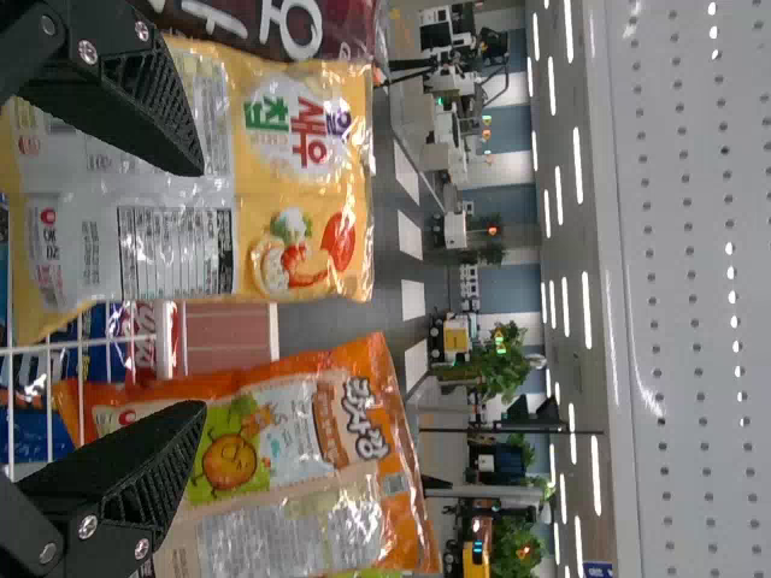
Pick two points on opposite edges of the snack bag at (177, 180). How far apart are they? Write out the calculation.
True size: about 22.8 cm
Edge pixels: (10, 202), (368, 156)
Size in pixels = sqrt((368 - 10)^2 + (202 - 156)^2) = 361 px
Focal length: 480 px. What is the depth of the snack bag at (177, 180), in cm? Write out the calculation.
Depth = focal length * true size / size in pixels = 480 * 22.8 / 361 = 30.3 cm
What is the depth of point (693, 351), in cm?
30.9
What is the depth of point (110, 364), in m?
0.366
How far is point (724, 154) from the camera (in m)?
0.308
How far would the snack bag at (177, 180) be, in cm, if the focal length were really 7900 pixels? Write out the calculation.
Depth = focal length * true size / size in pixels = 7900 * 22.8 / 361 = 498.9 cm
